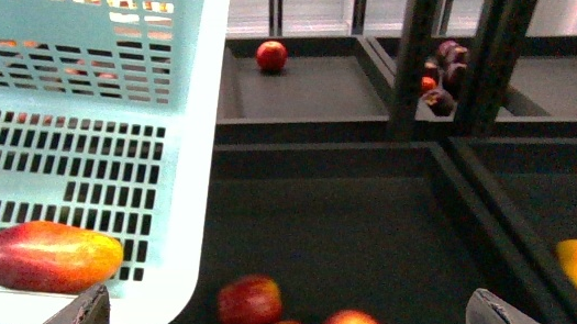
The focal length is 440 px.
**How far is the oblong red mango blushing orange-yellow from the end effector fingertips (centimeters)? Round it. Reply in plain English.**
32 cm, roughly.

